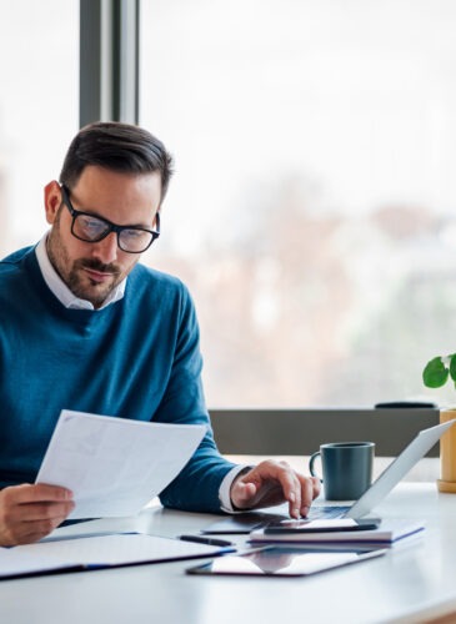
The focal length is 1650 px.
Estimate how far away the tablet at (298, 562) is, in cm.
205.4
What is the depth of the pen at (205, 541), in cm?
220.1
